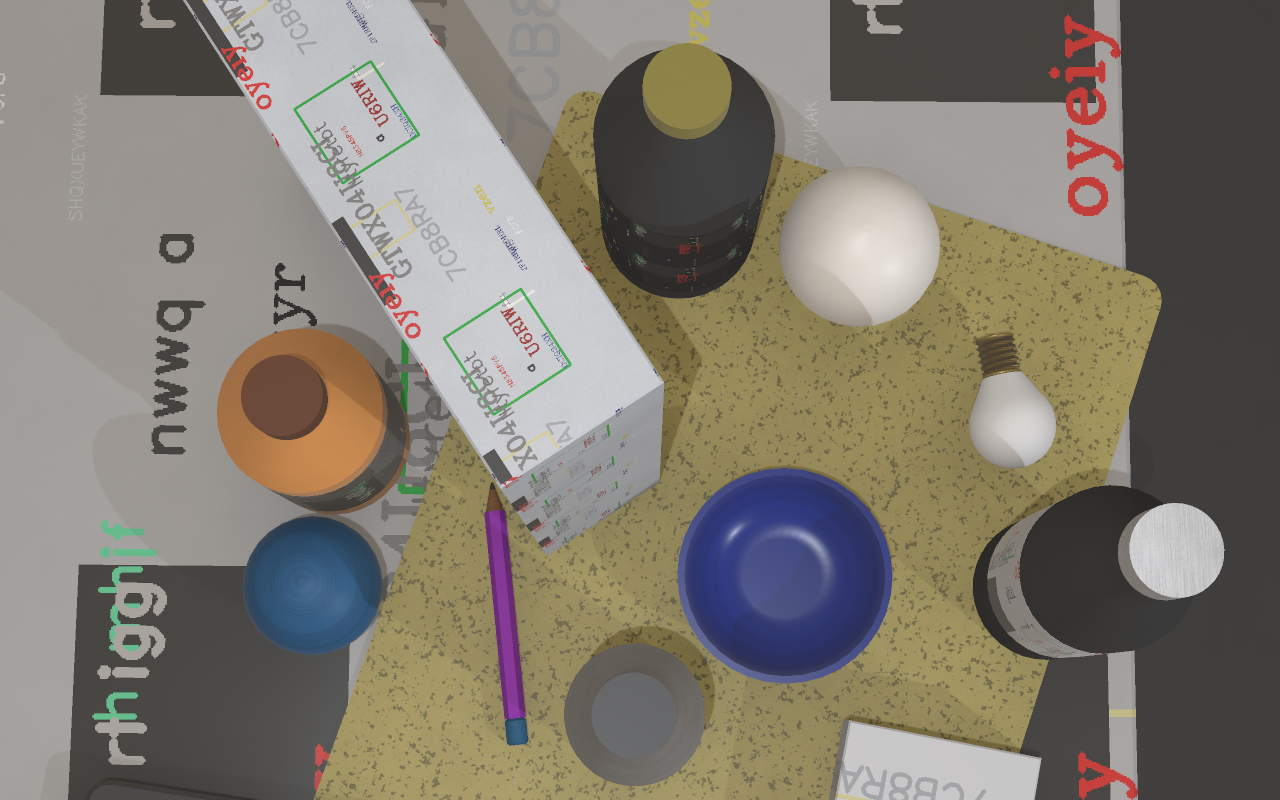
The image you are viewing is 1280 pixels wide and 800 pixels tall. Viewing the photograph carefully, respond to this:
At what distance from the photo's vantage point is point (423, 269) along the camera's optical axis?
24.84 inches

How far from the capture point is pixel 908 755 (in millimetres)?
869

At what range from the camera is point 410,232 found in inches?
24.90

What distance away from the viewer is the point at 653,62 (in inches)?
28.49

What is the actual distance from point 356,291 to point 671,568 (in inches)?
7.13

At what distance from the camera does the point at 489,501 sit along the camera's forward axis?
90.6cm

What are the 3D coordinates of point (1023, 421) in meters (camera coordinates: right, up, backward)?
(0.157, -0.009, -0.881)

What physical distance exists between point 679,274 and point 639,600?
141 mm

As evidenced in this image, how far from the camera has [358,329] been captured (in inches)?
36.42

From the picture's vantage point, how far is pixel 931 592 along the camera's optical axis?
0.907 m

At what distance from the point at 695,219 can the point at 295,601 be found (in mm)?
227

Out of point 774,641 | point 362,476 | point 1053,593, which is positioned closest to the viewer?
point 1053,593

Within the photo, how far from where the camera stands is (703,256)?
2.764 ft

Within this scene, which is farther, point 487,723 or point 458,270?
point 487,723

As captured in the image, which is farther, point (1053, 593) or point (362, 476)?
point (362, 476)

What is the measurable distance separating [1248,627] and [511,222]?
1.207 m

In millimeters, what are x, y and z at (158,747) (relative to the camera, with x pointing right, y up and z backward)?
(-202, -146, -901)
